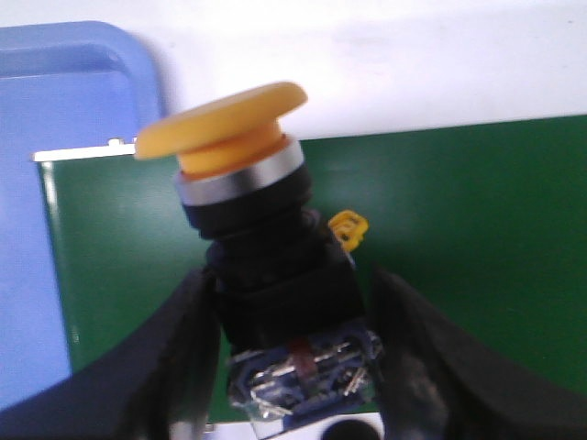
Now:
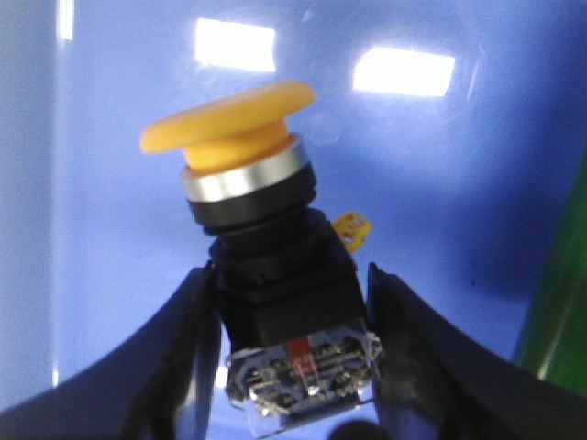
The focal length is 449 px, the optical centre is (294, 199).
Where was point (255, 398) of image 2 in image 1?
moved
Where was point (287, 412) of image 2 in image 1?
moved
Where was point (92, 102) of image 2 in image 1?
out of view
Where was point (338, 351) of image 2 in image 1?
moved
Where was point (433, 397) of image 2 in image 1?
on the gripper
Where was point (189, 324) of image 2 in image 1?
on the gripper
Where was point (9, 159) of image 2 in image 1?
out of view
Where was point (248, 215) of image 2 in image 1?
moved
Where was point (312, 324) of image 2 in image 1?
moved
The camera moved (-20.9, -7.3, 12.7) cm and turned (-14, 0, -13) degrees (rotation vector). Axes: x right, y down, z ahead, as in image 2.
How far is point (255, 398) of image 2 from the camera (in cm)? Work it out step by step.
Match in image 1: it moved, so can't triangulate
Depth ≈ 10.9 cm
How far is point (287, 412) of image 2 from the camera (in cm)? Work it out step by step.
Match in image 1: it moved, so can't triangulate
Depth ≈ 11.1 cm
